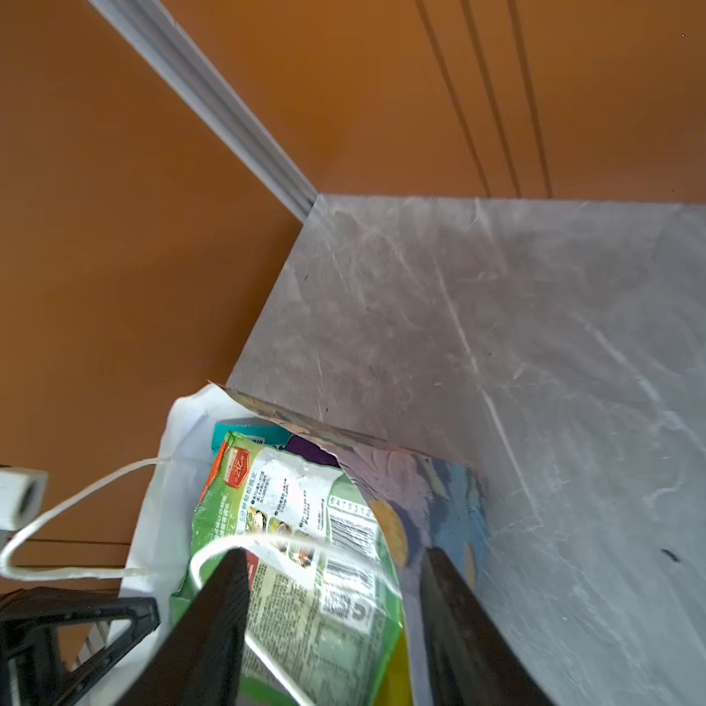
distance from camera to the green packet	8.5 in
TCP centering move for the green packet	left: 0.2 in, down: 5.1 in
